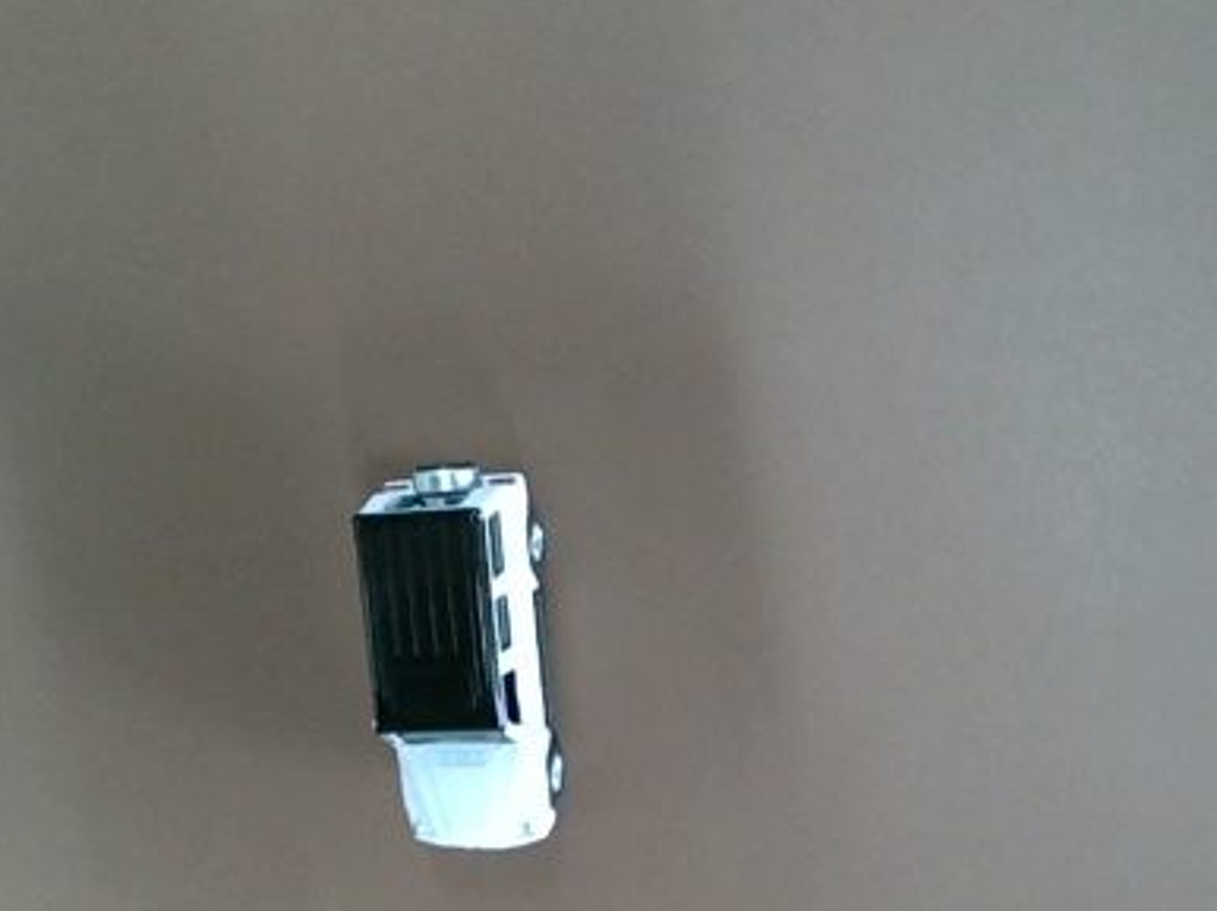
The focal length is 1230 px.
1. Not the length, the width: how wide is the white jeep toy?
5.7 centimeters.
2. Can you estimate how long the white jeep toy is?
12.7 centimeters.
